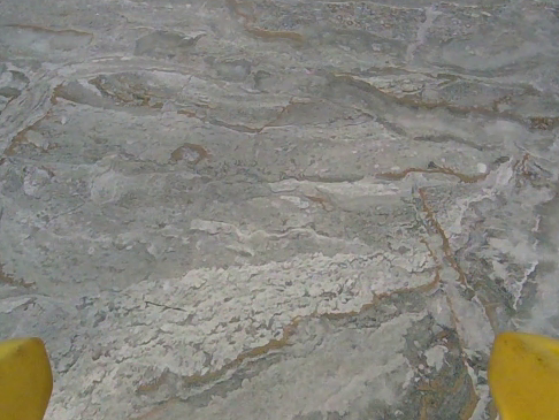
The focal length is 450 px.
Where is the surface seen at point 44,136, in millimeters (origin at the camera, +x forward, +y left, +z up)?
(191, 103, 32)

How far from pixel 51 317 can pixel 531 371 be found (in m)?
0.139

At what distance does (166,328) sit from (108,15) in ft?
0.586

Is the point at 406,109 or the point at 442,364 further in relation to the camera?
the point at 406,109

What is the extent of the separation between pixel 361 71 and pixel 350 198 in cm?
7.7

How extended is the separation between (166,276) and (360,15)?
0.591 feet

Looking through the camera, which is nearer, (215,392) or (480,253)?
(215,392)

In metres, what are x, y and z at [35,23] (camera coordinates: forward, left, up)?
(0.229, 0.130, 0.099)

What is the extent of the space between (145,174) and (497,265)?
140mm

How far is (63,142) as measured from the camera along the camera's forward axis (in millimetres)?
190

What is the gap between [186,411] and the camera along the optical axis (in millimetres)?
136

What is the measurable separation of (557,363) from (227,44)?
0.661 feet

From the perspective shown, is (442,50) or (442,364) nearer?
(442,364)

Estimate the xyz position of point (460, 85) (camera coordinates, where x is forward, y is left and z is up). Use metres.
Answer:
(0.220, -0.089, 0.061)

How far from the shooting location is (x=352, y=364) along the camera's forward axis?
0.146 metres

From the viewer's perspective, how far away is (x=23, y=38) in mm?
223

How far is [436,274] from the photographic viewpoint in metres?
0.165

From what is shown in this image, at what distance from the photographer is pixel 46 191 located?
0.176 m

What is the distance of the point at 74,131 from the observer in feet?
0.633

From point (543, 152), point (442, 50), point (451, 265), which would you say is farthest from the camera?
point (442, 50)

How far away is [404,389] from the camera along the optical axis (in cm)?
14.3

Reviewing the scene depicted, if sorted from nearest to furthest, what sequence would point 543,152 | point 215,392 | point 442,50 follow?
point 215,392 → point 543,152 → point 442,50

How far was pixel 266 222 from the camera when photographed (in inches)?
6.81
